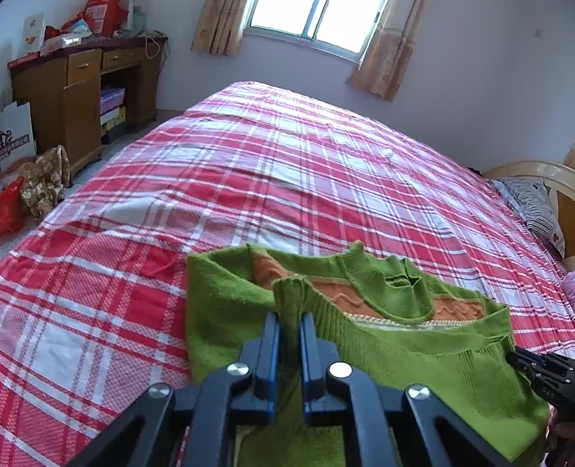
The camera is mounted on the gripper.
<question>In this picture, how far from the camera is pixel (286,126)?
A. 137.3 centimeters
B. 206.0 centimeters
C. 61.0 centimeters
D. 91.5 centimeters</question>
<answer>C</answer>
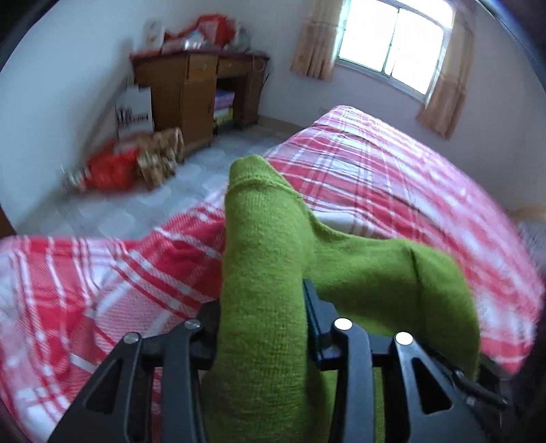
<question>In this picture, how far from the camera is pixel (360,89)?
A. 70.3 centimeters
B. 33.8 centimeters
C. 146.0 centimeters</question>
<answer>C</answer>
